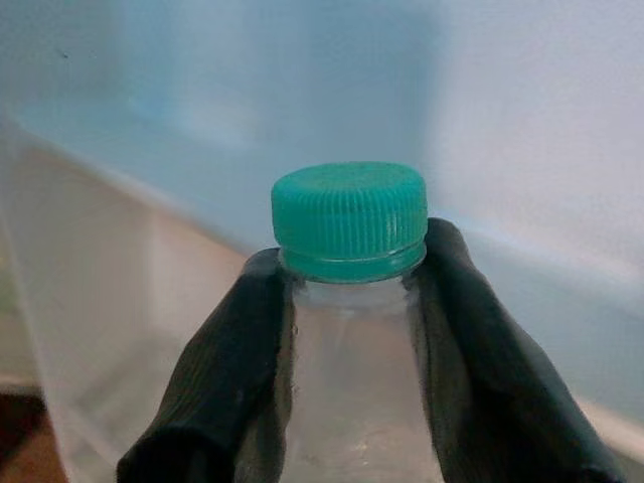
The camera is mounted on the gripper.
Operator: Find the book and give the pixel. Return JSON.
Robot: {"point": null}
